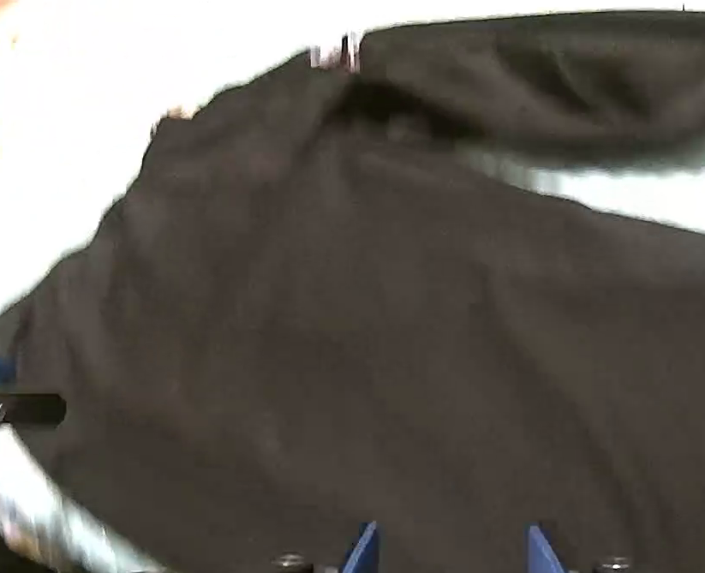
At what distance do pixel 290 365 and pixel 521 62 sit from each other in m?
0.193

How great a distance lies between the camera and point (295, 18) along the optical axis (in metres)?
0.657

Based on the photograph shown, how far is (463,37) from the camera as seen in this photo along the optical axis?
1.106ft

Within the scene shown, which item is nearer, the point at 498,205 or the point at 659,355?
the point at 659,355

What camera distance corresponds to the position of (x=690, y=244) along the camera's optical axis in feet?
0.680

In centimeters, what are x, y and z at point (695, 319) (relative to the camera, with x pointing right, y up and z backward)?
(11.2, -0.8, -18.8)

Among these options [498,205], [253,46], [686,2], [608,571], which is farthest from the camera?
[253,46]

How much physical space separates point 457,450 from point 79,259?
316 millimetres

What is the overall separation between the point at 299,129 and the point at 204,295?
0.126 metres

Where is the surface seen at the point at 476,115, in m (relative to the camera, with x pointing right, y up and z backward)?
(0.059, 0.087, -0.308)

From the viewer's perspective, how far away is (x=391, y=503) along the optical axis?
19.9cm

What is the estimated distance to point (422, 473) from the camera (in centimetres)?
20.2

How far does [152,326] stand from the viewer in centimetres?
31.7

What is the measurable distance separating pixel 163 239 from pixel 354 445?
0.680 feet

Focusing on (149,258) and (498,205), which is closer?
(498,205)

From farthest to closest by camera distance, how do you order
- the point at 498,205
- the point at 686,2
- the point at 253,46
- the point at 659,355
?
the point at 253,46 → the point at 686,2 → the point at 498,205 → the point at 659,355

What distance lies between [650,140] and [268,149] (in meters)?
0.221

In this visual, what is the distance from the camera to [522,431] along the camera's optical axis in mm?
194

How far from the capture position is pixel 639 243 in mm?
217

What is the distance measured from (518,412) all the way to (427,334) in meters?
0.048

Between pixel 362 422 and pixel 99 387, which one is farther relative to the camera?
pixel 99 387

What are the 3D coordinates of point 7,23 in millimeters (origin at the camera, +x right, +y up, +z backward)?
(-830, 642, -1256)

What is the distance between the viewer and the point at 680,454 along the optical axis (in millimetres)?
165
